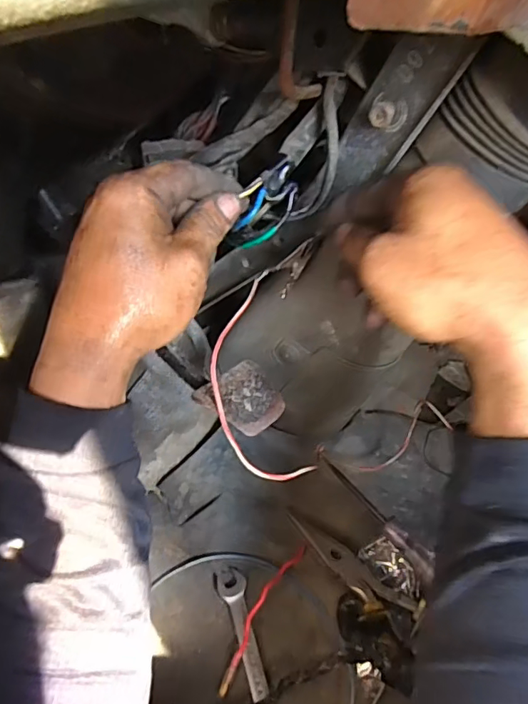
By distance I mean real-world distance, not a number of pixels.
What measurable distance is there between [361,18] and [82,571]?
0.254m

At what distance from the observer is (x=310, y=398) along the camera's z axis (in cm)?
44.1

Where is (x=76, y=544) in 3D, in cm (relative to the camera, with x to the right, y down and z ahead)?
(-9.1, 9.4, 24.6)

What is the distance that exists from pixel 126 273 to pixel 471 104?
0.654 ft

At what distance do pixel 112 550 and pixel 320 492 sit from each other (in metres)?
0.228

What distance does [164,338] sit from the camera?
0.258 metres

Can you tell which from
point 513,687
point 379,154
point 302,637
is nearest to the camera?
point 513,687

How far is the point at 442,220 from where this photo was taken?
218 mm

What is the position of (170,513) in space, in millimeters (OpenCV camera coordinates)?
(-79, 137, 426)

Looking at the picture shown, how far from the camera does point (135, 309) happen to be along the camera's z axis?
0.799 ft

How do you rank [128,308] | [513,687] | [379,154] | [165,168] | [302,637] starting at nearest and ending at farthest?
[513,687], [128,308], [165,168], [379,154], [302,637]

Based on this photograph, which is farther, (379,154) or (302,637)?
(302,637)

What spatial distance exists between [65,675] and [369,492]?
0.299m

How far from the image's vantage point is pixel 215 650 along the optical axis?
0.357 meters

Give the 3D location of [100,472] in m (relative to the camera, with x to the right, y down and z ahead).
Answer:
(-0.080, 0.059, 0.248)

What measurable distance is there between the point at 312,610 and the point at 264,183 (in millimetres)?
309

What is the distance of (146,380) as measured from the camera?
0.485 metres

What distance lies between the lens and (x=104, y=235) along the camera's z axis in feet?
0.805

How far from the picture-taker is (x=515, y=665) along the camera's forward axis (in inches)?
7.67

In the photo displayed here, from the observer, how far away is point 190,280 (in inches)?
10.16

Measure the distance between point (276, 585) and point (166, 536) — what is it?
96 millimetres

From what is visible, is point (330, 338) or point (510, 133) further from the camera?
point (330, 338)

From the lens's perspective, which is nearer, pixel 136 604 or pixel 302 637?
pixel 136 604
